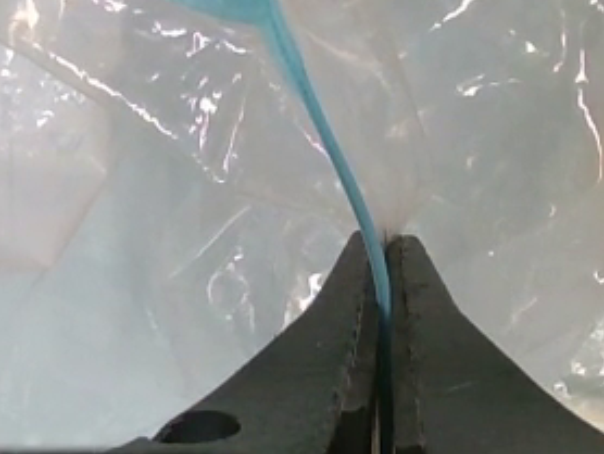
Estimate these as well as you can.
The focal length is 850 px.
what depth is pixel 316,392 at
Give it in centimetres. 8.3
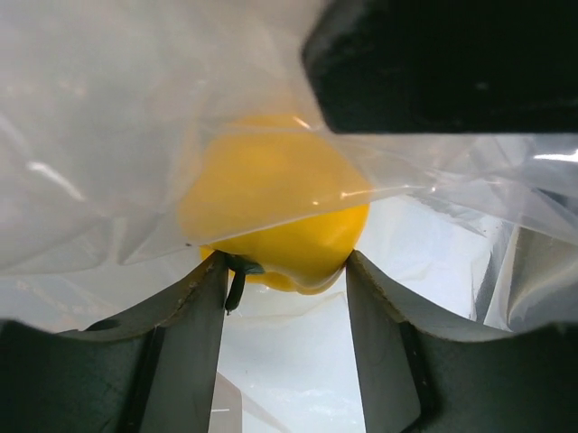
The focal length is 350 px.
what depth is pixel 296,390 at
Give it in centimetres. 21.0
